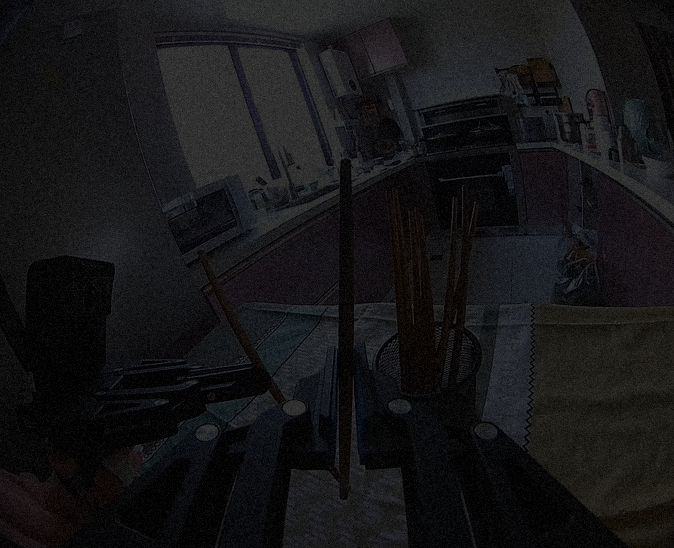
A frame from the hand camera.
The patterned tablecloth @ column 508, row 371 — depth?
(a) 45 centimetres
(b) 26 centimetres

b

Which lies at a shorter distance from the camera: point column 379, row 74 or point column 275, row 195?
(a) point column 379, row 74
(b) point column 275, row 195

b

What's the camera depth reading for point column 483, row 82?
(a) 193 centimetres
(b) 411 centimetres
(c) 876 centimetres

a

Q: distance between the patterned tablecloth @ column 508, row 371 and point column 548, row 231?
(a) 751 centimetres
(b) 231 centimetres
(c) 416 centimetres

b

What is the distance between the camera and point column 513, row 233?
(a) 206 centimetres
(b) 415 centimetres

a

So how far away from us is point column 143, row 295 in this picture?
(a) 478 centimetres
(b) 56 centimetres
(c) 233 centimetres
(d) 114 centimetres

b

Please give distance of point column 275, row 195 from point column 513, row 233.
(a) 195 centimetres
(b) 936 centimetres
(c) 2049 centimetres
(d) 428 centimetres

a

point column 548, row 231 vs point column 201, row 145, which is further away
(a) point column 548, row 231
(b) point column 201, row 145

a

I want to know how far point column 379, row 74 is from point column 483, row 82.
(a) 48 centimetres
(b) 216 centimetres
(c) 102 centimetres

c

